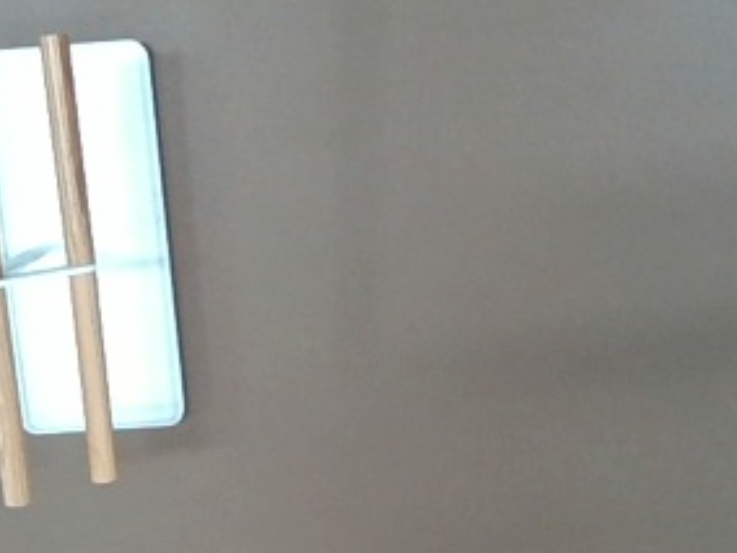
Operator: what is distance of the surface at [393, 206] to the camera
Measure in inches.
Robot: Depth: 24.8 in.
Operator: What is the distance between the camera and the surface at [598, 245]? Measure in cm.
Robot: I'd estimate 63.7 cm.
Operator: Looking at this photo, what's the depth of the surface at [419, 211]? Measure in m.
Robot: Roughly 0.630 m.
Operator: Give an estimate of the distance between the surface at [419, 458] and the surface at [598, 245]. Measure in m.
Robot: Around 0.177 m.
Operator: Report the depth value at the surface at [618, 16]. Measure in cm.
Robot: The depth is 61.6 cm.
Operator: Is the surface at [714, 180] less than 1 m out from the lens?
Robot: Yes.
